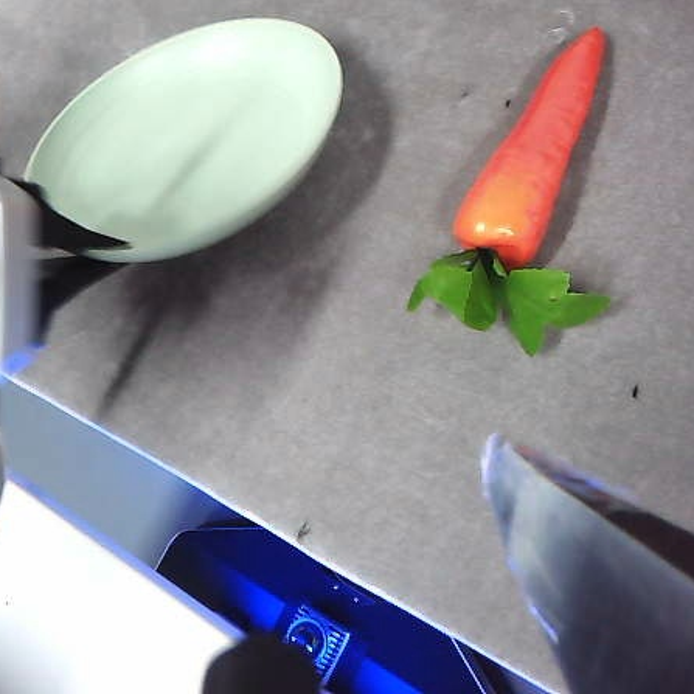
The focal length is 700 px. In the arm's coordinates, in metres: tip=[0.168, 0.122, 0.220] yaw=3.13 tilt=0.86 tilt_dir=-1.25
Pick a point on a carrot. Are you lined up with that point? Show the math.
Carrot: pixel (505, 213)
Where the gripper would land if lowered straight down: (412, 563)
Gap right in the image ≈ 0.061 m
Gap up in the image ≈ 0.147 m
Image right, in the arm's axes = (cos(yaw), sin(yaw)) = (cos(3.13), sin(3.13)) = (-1.000, 0.012)
Image up, in the arm's axes = (-sin(yaw), cos(yaw)) = (-0.012, -1.000)
Move = gap right · image right + gap up · image up = 0.061 · (-1.000, 0.012) + 0.147 · (-0.012, -1.000) = (-0.063, -0.146) m
New position = tip + move = (0.168, 0.122) + (-0.063, -0.146) = (0.105, -0.024) m
Length of the move = √((-0.063)² + (-0.146)²) = 0.159 m
Lined up (within 0.02 m)? 0.159 ≥ 0.02, so no
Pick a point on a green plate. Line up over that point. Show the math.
Green plate: pixel (194, 135)
Where the gripper would land if lowered straight down: (412, 563)
Gap right in the image ≈ -0.110 m
Gap up in the image ≈ 0.256 m
Image right, in the arm's axes = (cos(yaw), sin(yaw)) = (cos(3.13), sin(3.13)) = (-1.000, 0.012)
Image up, in the arm's axes = (-sin(yaw), cos(yaw)) = (-0.012, -1.000)
Move = gap right · image right + gap up · image up = -0.110 · (-1.000, 0.012) + 0.256 · (-0.012, -1.000) = (0.107, -0.257) m
New position = tip + move = (0.168, 0.122) + (0.107, -0.257) = (0.275, -0.135) m
Length of the move = √(0.107² + (-0.257)²) = 0.278 m
Already lined up (within 0.02 m)? 0.278 ≥ 0.02, so no
